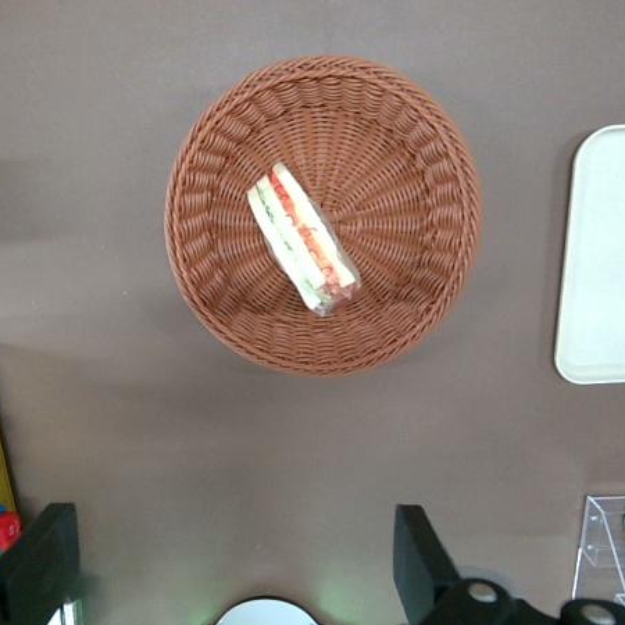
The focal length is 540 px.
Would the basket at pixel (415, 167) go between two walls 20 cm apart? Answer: No
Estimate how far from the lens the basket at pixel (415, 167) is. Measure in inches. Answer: 20.5 in
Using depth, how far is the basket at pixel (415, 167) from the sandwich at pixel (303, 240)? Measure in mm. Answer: 149 mm
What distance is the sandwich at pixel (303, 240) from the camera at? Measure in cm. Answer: 46.7 cm
